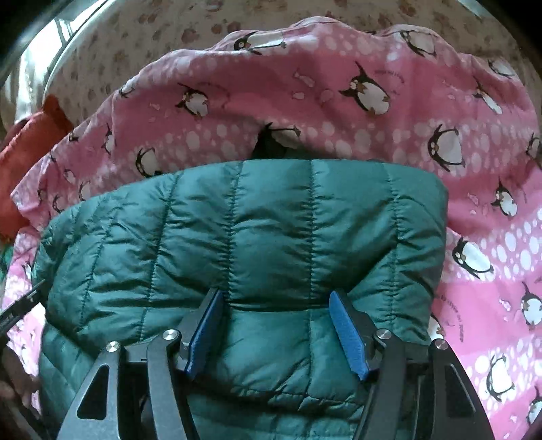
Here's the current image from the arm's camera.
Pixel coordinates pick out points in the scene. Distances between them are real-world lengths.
point (x=188, y=193) to point (x=161, y=198) dist: 1 inch
point (x=188, y=193) observed depth: 5 inches
range to point (x=337, y=257): 4 inches
point (x=161, y=198)-point (x=386, y=161) closer to camera: point (x=161, y=198)
shallower of point (x=411, y=316) and point (x=209, y=138): point (x=411, y=316)
spatial distance point (x=386, y=161) to point (x=337, y=257): 7 inches
